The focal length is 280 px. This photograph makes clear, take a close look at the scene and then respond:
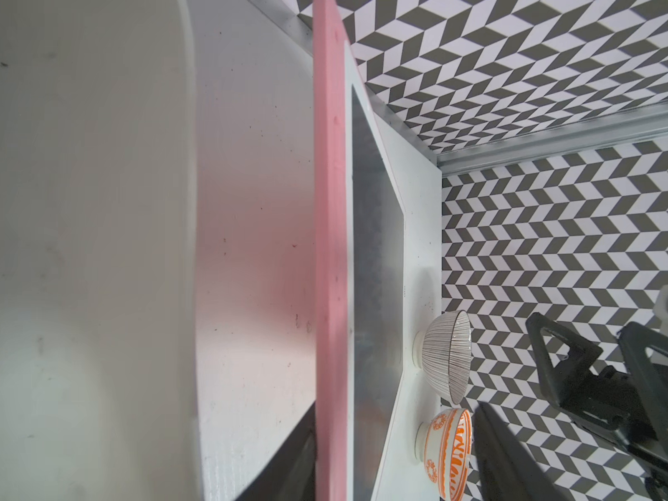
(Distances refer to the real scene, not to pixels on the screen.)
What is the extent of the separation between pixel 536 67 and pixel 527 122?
167 mm

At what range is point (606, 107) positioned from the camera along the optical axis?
44.4 cm

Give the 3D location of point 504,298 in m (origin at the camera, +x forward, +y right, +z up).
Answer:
(0.602, 0.367, -0.097)

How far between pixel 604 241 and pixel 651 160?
0.446 feet

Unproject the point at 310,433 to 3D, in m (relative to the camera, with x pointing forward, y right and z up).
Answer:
(0.067, -0.006, -0.041)

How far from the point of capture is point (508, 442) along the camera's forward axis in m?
0.064

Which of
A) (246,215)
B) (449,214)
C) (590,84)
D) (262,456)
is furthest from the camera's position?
(449,214)

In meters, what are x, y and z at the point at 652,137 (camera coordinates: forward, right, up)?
(0.453, 0.514, 0.171)

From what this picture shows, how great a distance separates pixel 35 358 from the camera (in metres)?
0.111

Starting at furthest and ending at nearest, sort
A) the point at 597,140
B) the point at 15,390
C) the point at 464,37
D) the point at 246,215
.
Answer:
the point at 597,140, the point at 464,37, the point at 246,215, the point at 15,390

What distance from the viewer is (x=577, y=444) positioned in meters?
0.531

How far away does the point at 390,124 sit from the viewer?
41.8 centimetres

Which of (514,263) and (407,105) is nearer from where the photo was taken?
(407,105)

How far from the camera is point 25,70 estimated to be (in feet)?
0.354

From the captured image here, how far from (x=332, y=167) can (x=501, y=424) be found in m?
0.073

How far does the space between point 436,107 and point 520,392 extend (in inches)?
22.16

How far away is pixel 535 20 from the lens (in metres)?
0.276

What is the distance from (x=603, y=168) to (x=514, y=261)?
20.7cm

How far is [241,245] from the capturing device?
0.218 meters

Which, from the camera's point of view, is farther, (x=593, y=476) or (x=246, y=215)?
(x=593, y=476)

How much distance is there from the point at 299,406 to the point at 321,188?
0.271 metres

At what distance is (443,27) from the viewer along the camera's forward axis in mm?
281

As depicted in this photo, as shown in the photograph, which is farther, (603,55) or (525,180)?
(525,180)
